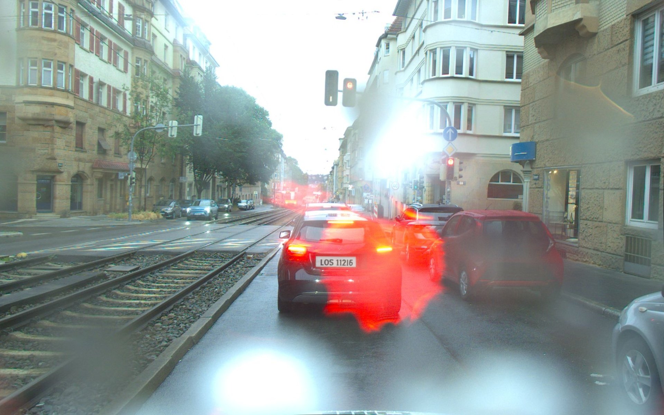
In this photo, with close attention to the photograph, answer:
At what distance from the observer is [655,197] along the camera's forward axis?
12.1m

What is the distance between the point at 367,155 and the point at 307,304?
217 ft

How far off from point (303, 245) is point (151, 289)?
444cm

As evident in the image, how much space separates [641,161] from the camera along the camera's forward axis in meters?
12.4

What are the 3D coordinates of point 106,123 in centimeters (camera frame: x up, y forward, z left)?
(570, 4166, 1722)

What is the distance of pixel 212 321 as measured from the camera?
696 cm

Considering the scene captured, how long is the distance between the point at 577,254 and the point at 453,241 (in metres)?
6.45

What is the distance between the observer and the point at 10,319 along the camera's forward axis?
6.94 meters

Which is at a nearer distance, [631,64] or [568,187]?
[631,64]

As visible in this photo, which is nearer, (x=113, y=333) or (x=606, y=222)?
(x=113, y=333)

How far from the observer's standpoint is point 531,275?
899cm

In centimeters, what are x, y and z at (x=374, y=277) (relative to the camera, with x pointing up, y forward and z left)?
(-94, 753, -50)

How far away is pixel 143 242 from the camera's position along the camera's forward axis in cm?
1916

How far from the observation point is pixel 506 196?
39.5 meters

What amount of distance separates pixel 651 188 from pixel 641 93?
212cm

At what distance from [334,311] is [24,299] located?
467 cm

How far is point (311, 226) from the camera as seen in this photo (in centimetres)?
762

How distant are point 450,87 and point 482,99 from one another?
2273mm

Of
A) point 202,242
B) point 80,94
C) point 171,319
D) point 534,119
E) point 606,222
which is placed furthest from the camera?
point 80,94

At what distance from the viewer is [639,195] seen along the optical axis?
41.9 feet

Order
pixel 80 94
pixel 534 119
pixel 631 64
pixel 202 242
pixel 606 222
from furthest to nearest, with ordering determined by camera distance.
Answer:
pixel 80 94 > pixel 202 242 > pixel 534 119 > pixel 606 222 > pixel 631 64

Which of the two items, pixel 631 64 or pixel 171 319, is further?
pixel 631 64

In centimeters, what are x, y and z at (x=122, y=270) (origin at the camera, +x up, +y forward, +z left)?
(-141, 1250, 481)
